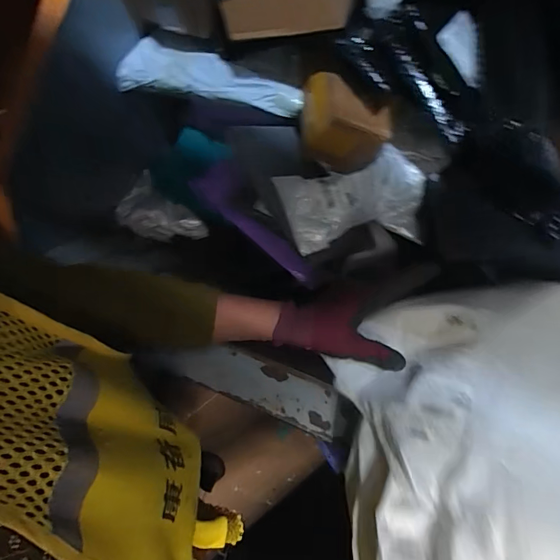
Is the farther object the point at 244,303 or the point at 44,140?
the point at 44,140

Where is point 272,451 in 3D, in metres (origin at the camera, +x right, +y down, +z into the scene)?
(-0.024, 0.530, 1.268)

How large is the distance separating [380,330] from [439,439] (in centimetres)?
11.5

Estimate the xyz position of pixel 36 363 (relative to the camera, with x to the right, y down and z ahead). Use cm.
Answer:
(-15.0, 5.1, 25.3)

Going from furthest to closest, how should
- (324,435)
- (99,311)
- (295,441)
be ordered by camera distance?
(295,441) > (324,435) > (99,311)

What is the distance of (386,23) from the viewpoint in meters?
0.491

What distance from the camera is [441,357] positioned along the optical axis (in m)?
0.395

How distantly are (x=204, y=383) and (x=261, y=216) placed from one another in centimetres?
23.7

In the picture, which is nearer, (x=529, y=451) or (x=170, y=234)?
(x=529, y=451)

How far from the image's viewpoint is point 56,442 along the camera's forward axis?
24.3 cm

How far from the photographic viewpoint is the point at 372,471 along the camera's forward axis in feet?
1.394

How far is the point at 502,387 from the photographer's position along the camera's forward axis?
0.400 m

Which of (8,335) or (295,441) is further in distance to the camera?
(295,441)

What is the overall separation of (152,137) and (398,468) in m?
0.716

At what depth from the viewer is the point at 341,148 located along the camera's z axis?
0.549 m

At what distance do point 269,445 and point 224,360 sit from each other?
81.8cm

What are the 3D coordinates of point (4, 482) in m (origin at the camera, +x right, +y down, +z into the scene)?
(-0.143, 0.105, 0.213)

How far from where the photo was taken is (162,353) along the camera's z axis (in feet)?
1.819

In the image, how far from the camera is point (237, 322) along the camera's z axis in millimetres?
446

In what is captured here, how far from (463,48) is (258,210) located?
0.331 meters

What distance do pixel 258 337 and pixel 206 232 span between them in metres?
0.348

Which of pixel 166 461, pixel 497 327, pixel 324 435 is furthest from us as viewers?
pixel 324 435

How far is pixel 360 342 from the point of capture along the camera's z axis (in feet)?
1.323
